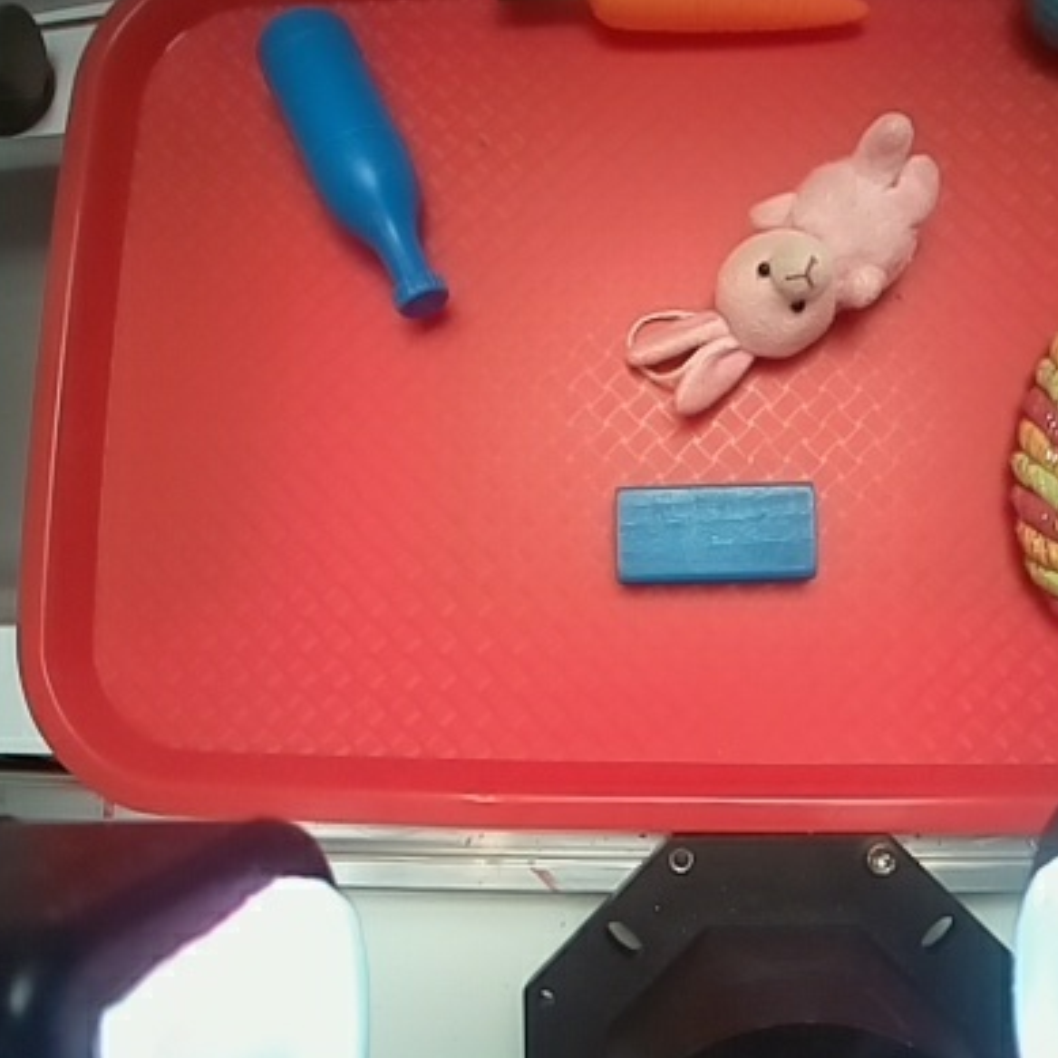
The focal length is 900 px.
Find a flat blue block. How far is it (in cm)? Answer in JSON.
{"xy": [716, 534], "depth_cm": 29.0}
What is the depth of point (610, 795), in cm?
28.0
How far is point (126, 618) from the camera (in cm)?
30.3
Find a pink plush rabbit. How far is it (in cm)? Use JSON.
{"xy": [809, 273], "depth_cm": 27.6}
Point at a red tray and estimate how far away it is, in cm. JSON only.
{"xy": [368, 703], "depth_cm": 29.7}
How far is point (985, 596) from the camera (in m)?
0.296
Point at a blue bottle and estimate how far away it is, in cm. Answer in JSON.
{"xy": [352, 159], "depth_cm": 29.3}
